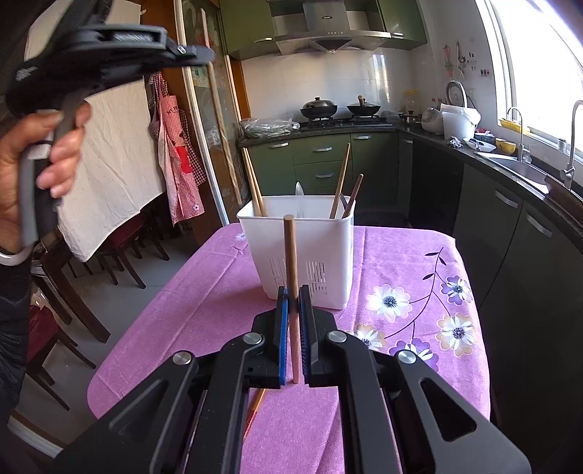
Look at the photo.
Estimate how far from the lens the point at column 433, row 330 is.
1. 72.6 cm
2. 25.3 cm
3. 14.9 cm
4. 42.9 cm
2
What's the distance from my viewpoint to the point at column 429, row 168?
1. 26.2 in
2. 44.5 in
2
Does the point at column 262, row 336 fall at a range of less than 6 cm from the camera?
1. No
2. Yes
1
